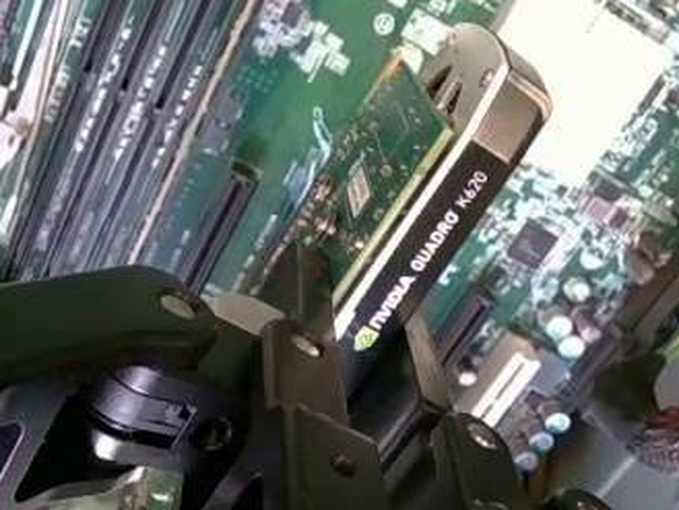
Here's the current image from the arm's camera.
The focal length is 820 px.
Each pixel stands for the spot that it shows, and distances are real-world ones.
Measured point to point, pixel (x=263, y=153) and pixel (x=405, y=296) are 10.3 centimetres apart.
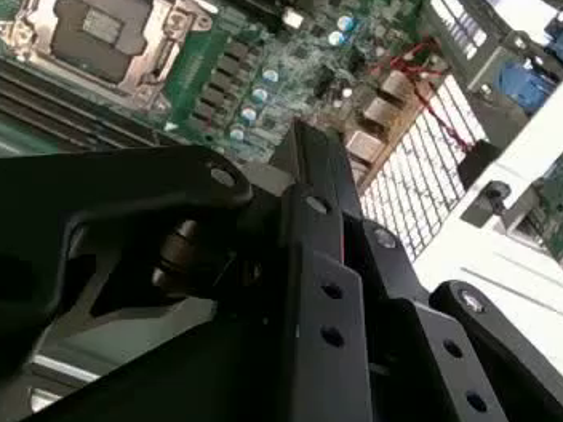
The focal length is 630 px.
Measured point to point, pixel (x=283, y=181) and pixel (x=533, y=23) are 25.4 centimetres apart.
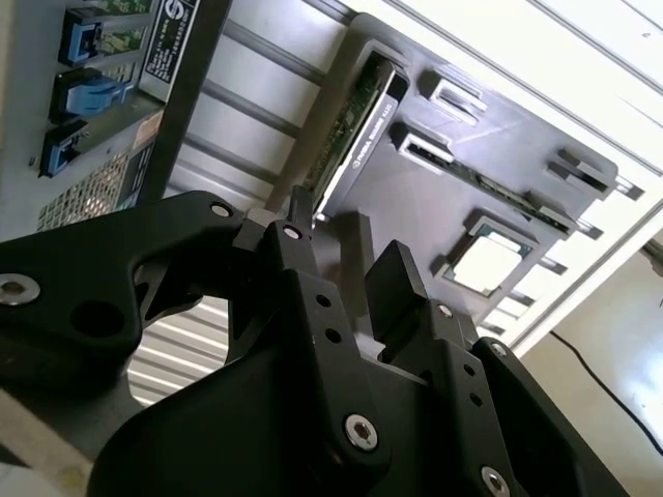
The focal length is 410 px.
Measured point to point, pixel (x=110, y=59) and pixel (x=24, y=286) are 18.1 centimetres apart.
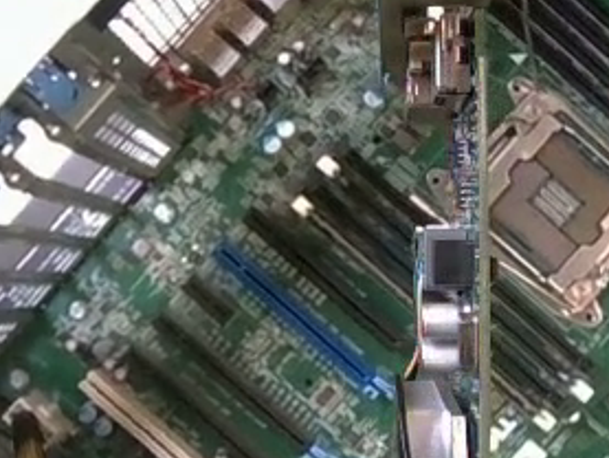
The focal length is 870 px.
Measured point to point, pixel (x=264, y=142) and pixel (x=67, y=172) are 10.2 centimetres apart.
